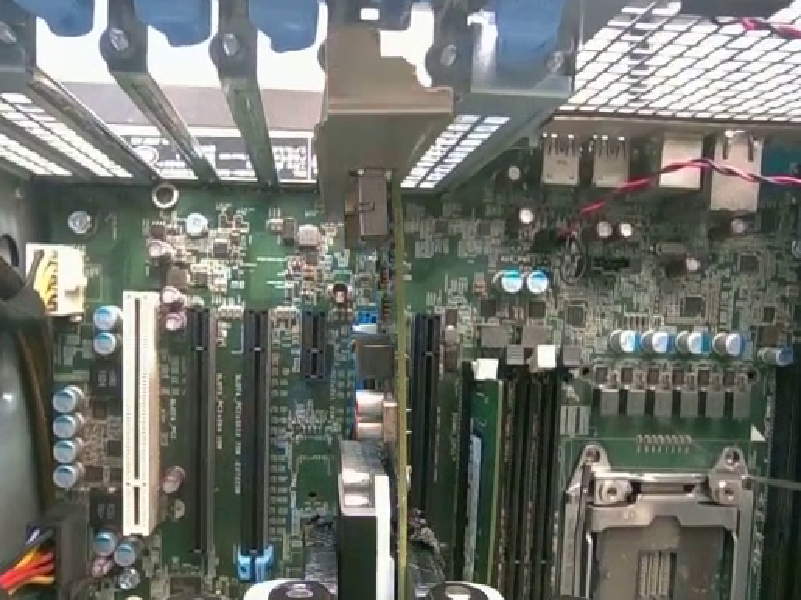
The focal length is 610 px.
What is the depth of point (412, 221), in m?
0.225
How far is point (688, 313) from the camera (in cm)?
23.2
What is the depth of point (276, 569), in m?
0.232
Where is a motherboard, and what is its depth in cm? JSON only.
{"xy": [594, 355], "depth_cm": 23.2}
